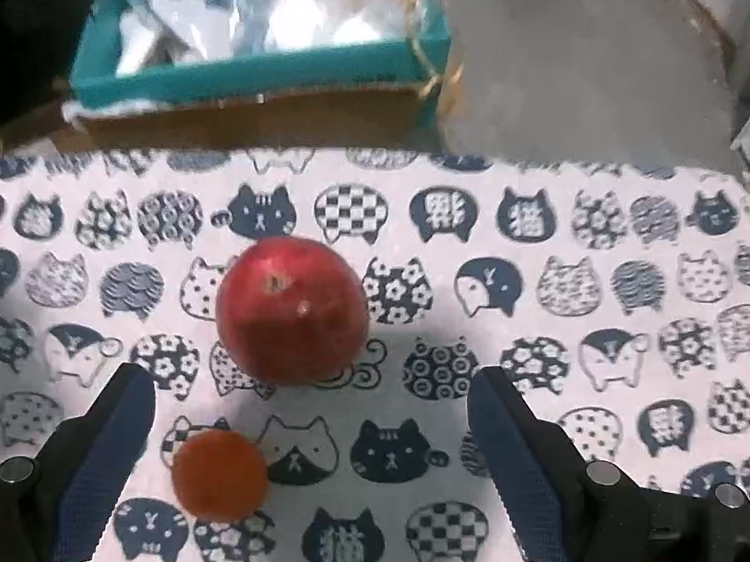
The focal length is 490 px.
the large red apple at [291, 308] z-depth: 20.0 centimeters
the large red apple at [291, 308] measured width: 6.7 centimeters
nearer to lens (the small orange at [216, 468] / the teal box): the small orange
